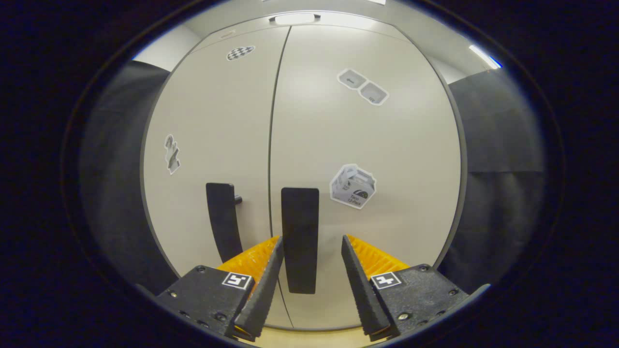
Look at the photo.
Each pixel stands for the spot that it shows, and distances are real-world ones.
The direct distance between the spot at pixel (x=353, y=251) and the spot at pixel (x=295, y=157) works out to 4 inches.
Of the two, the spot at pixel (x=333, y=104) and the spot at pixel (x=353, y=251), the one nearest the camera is the spot at pixel (x=353, y=251).
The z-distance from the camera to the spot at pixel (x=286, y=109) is 6 inches.
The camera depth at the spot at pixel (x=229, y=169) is 6 inches.
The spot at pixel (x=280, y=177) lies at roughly 6 inches from the camera.
